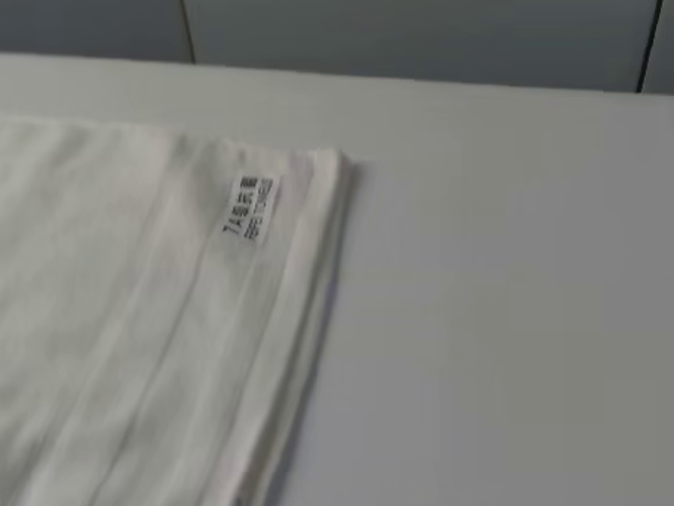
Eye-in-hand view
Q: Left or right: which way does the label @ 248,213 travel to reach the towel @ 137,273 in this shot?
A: Left.
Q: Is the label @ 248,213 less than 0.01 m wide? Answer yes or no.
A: No.
